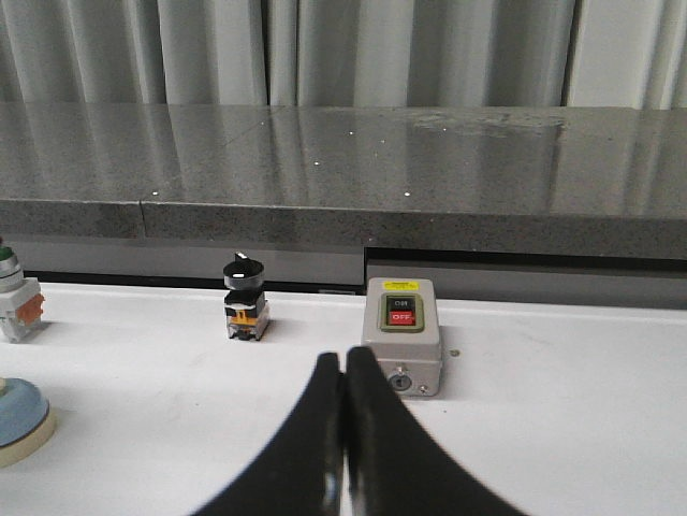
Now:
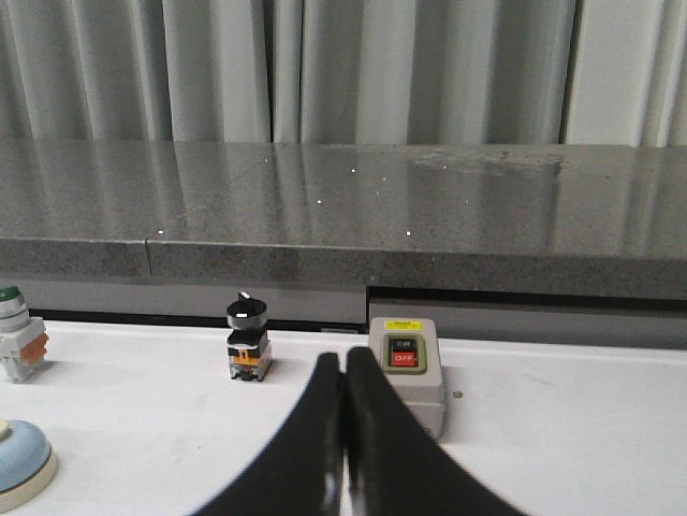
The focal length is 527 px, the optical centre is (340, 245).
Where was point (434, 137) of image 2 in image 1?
[434, 100]
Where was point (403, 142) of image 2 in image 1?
[402, 105]
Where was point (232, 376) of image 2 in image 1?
[230, 336]
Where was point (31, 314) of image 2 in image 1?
[26, 275]
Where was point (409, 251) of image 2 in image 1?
[407, 211]
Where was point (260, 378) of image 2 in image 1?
[258, 338]
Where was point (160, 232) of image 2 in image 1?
[154, 193]
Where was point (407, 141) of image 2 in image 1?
[406, 104]
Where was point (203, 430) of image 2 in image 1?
[201, 388]
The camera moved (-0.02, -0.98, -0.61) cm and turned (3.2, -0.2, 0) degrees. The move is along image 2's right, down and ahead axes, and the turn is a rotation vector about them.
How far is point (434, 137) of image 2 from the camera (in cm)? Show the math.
Same point in image 1: (434, 100)
Lens distortion: small
Without the rotation = (434, 100) rotated by (-3.2, 0.2, 0) degrees = (435, 131)
Parallax in y = 131 - 137 = -6 px, too small to triangulate
Depth by eye ≈ 111.8 cm
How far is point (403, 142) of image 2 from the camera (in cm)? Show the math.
Same point in image 1: (402, 105)
Lens distortion: small
Without the rotation = (402, 105) rotated by (-3.2, 0.2, 0) degrees = (403, 136)
Parallax in y = 136 - 142 = -6 px, too small to triangulate
Depth by eye ≈ 109.1 cm
